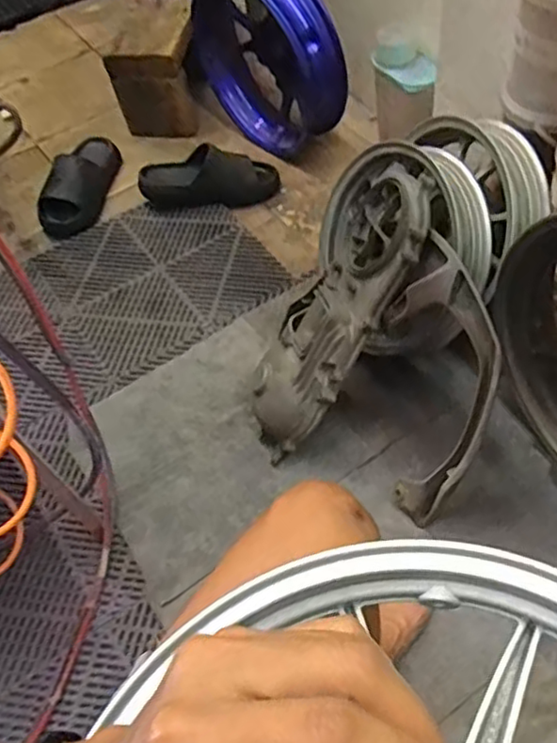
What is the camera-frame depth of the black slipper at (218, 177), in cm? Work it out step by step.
Edges: (138, 179), (278, 173)
Real size across the line of sight ≈ 30.0 cm
Size in the image = sqrt((278 - 138)^2 + (179 - 173)^2) = 140 px
Focal length ≈ 650 px
Distance = focal length * real size / size in the image = 650 * 30.0 / 140 = 139.3 cm
